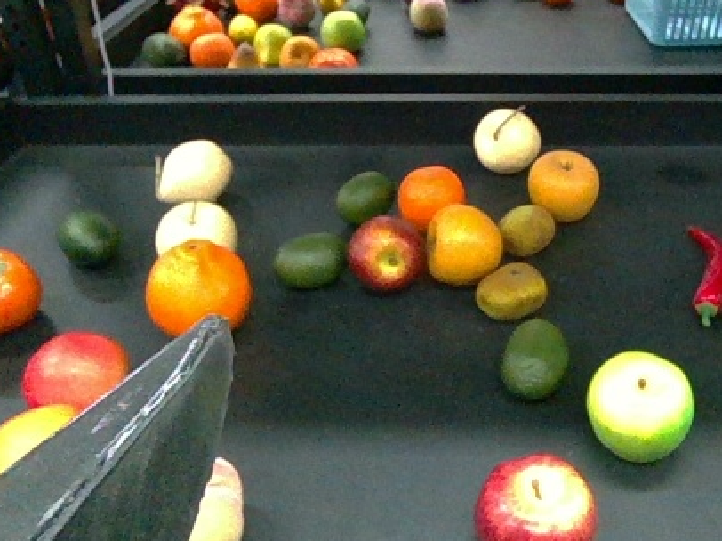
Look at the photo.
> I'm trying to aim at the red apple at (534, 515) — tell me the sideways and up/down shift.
right: 4.1 centimetres, then down: 34.4 centimetres
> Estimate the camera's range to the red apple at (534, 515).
45.7 centimetres
